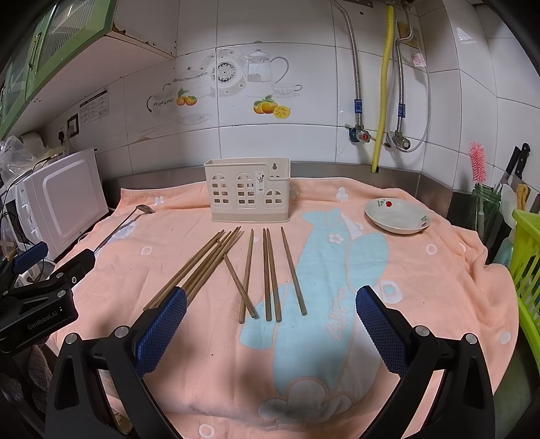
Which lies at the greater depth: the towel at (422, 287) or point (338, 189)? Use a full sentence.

Ranking the towel at (422, 287) and point (338, 189) by depth, the farther comes out as point (338, 189).

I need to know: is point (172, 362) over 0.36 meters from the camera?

no

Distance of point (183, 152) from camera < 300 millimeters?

no

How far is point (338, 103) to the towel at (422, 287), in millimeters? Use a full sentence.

The distance of point (338, 103) from the towel at (422, 287) is about 494 millimeters.

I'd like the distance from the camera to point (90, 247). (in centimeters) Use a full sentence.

From where the picture was taken, point (90, 247) is about 39.4 centimeters away.

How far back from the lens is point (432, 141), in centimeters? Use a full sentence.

The range from the camera to point (432, 141) is 46.1 centimeters.

